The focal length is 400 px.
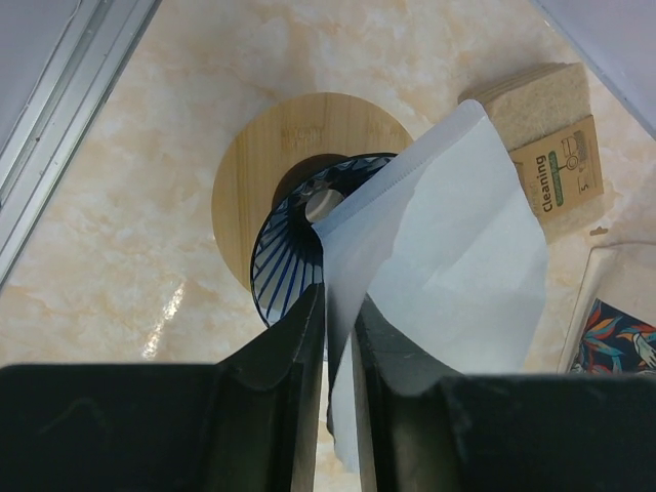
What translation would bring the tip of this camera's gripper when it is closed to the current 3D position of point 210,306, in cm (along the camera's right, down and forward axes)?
(-11.1, 3.5, 21.0)

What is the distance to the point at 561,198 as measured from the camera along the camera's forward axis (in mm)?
361

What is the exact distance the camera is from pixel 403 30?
0.338 metres

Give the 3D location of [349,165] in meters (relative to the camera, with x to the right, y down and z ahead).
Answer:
(0.006, -0.029, 0.144)

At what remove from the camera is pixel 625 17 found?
34.1 cm

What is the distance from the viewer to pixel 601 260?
45.4 cm

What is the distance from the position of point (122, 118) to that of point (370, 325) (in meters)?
0.287

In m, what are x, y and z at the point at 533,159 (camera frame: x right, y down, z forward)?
(0.173, -0.075, 0.343)

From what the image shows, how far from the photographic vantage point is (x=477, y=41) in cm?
35.7

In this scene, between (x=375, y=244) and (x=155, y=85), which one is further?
(x=155, y=85)

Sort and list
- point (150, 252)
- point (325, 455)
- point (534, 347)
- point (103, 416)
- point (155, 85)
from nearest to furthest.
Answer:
point (103, 416), point (155, 85), point (150, 252), point (325, 455), point (534, 347)

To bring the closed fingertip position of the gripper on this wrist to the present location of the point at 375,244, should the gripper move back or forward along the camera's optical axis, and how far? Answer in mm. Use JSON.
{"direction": "back", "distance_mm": 27}

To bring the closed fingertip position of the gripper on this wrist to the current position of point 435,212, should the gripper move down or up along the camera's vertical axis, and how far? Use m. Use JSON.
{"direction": "up", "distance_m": 0.030}

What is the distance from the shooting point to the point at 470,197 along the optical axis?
127 millimetres

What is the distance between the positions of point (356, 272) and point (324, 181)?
0.046 m

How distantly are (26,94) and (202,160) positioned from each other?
0.430ft

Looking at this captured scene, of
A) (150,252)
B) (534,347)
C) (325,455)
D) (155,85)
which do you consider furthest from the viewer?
(534,347)

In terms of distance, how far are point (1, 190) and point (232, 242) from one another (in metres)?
0.230

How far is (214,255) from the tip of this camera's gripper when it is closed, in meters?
0.225

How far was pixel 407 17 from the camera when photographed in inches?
13.24

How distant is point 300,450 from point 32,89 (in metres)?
0.344

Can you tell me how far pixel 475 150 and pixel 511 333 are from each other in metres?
0.071

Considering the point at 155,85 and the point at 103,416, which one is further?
the point at 155,85

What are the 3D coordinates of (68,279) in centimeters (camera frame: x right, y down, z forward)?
(-21.5, 2.7, 32.2)

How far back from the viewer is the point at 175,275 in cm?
34.4

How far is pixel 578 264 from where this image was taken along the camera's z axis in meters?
0.458

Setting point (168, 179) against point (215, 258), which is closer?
point (168, 179)
